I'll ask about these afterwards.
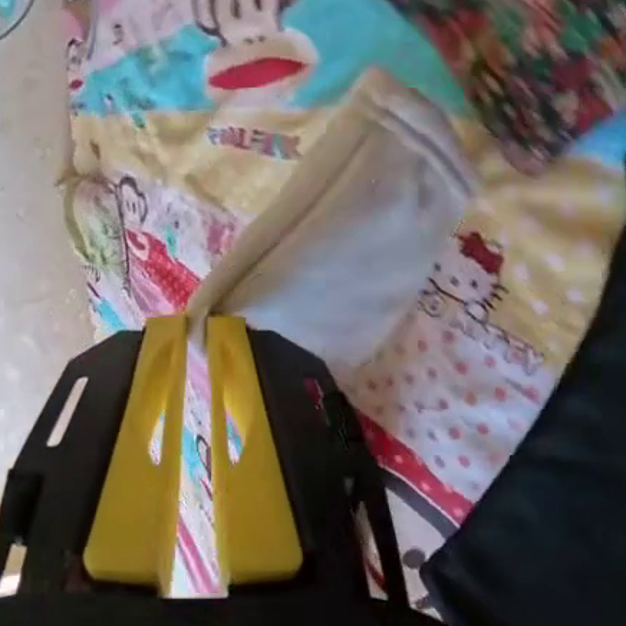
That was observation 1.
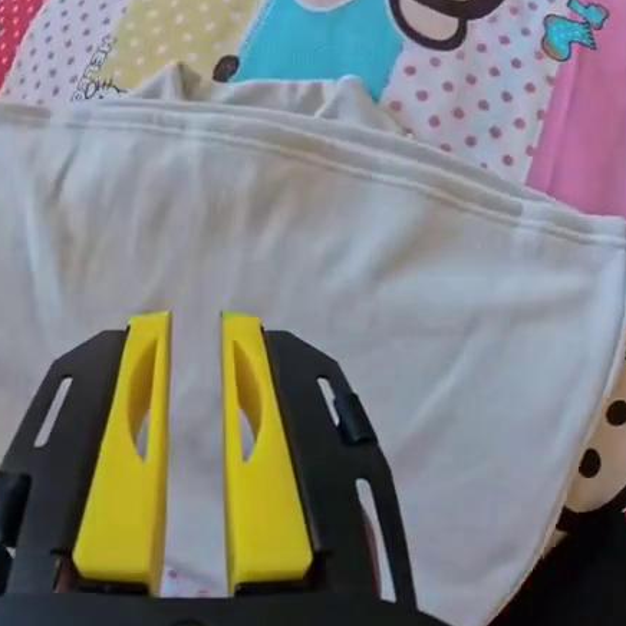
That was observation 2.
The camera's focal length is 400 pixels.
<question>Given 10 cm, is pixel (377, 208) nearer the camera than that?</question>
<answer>Nope</answer>
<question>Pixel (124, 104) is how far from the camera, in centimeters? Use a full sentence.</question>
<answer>The distance between the lens and pixel (124, 104) is 23.8 cm.</answer>
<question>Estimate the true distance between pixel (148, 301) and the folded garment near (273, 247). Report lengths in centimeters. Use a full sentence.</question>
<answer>Taking depth into account, pixel (148, 301) and the folded garment near (273, 247) are 8.3 cm apart.</answer>
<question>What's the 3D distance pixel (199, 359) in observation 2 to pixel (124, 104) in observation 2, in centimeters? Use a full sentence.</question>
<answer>Pixel (199, 359) in observation 2 and pixel (124, 104) in observation 2 are 18.5 cm apart.</answer>
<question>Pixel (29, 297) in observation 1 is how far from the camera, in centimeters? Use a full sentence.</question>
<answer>By my estimate, pixel (29, 297) in observation 1 is 116.1 cm from the camera.</answer>
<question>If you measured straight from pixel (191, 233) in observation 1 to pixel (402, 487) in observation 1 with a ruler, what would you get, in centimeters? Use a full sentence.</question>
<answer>Pixel (402, 487) in observation 1 lies at a distance from pixel (191, 233) in observation 1 of about 40.4 cm.</answer>
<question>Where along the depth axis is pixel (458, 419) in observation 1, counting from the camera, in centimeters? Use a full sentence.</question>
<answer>The camera sees pixel (458, 419) in observation 1 at a depth of 26.3 cm.</answer>
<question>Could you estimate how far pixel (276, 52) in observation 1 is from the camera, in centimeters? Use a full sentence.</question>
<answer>The distance from the camera to pixel (276, 52) in observation 1 is 31.7 cm.</answer>
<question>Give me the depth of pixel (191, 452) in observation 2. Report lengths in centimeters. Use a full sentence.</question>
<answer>In camera coordinates, pixel (191, 452) in observation 2 has a depth of 23.6 cm.</answer>
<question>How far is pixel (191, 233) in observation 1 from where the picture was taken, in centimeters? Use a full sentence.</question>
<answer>The camera is separated from pixel (191, 233) in observation 1 by 52.6 cm.</answer>
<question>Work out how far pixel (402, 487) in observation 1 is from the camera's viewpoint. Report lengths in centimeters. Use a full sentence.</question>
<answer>Relative to the camera, pixel (402, 487) in observation 1 sits at a depth of 30.9 cm.</answer>
